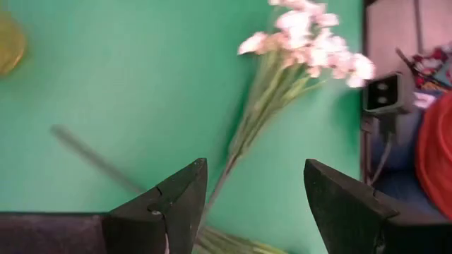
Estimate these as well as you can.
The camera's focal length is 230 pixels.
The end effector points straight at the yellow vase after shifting 17 cm left and 6 cm up.
